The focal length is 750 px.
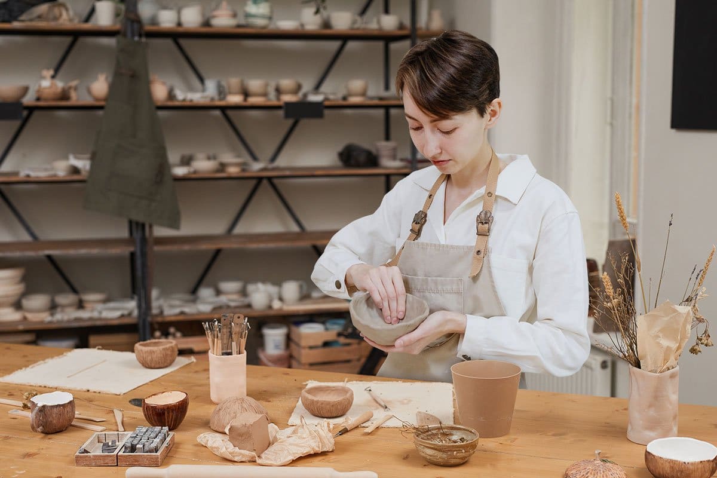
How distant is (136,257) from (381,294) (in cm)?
266

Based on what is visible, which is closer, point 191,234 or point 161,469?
point 161,469

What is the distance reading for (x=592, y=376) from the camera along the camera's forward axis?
10.4ft

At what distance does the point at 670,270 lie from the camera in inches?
94.8

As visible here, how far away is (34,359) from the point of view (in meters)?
2.02

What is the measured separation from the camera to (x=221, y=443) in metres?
1.37

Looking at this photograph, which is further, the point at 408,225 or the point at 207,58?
the point at 207,58

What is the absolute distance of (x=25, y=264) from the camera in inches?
172

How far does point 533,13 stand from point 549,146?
27.2 inches

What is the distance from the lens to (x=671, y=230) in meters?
2.36

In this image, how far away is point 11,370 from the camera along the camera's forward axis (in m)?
1.93

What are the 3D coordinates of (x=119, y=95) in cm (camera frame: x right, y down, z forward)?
(-124, -74, 386)

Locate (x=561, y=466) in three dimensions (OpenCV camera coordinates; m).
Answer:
(0.35, 0.40, 1.30)

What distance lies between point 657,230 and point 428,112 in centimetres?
124

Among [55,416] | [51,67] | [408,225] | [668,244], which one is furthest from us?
[51,67]

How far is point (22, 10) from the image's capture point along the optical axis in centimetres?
390

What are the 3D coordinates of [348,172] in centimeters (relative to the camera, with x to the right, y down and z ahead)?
(-6, -37, 422)

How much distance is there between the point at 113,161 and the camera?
3.85m

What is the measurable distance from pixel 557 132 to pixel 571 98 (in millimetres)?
182

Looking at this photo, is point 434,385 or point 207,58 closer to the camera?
point 434,385

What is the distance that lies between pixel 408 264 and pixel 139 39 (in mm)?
2739

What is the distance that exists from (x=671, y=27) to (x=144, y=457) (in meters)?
2.03

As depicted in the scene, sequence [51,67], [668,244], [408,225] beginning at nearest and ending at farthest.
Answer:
[408,225] < [668,244] < [51,67]
